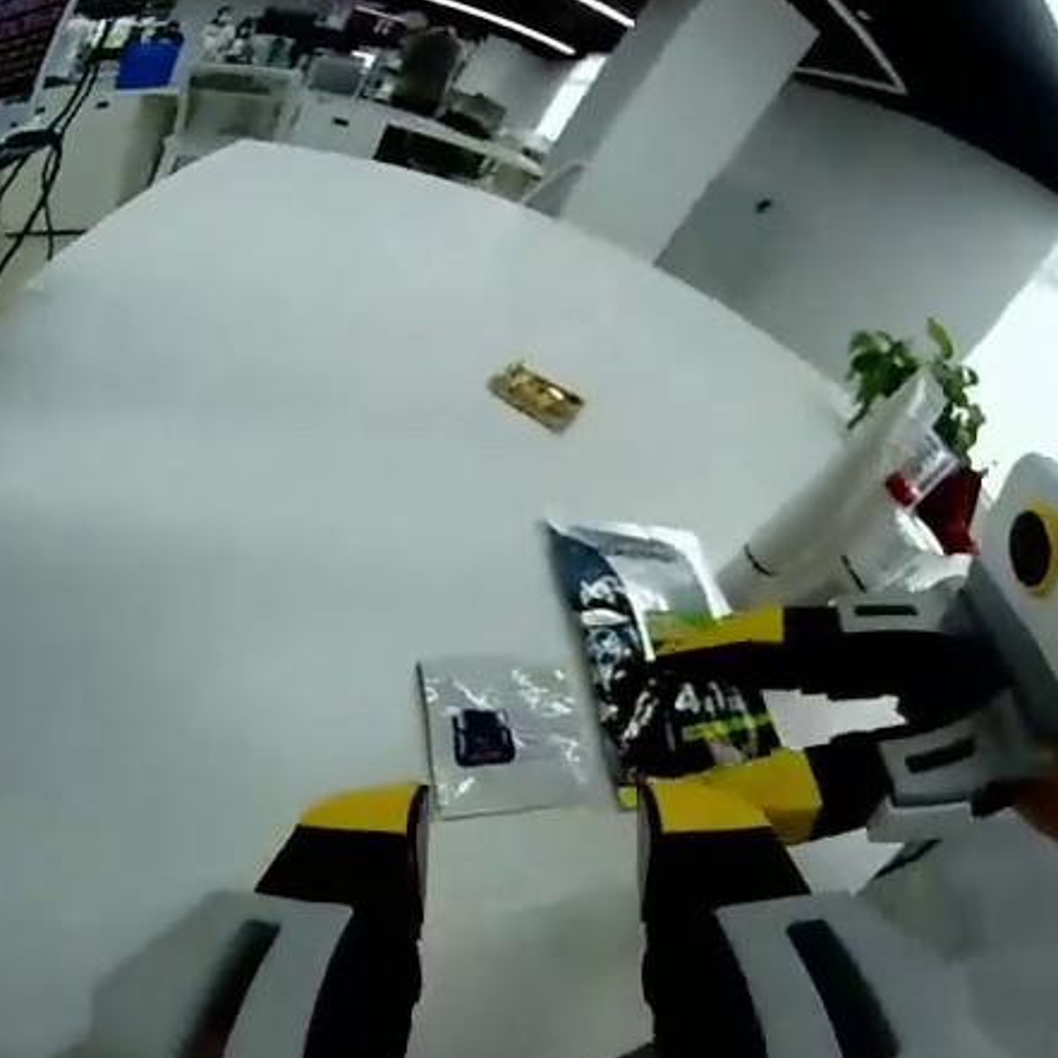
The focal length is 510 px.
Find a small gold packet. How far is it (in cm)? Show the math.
Location: (537, 396)
Opposite edges: (499, 373), (573, 418)
Size in pixels = √((573 − 499)² + (418 − 373)²) = 87 px
Actual size ≈ 6.3 cm
Distance = focal length × actual size / size in pixels = 510 × 6.3 / 87 = 36.9 cm
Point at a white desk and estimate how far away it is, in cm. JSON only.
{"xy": [187, 460], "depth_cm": 19.1}
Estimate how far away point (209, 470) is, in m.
0.193
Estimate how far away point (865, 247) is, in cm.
200.1
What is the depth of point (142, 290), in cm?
24.1
